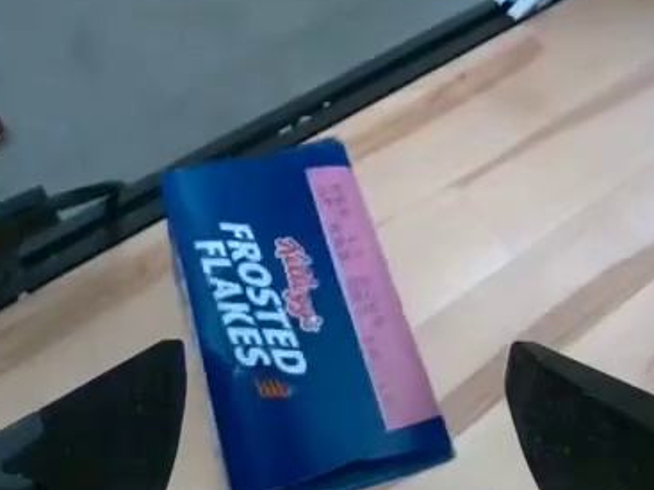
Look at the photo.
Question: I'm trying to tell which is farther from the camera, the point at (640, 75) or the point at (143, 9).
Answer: the point at (143, 9)

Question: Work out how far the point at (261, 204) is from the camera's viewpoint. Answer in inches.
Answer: ~4.4 in

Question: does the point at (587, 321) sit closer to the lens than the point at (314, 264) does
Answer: no

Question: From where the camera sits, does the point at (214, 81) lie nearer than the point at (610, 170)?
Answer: no

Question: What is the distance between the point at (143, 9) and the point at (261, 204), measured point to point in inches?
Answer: ~52.3 in

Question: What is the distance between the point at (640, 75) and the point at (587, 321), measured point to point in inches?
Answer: ~5.9 in

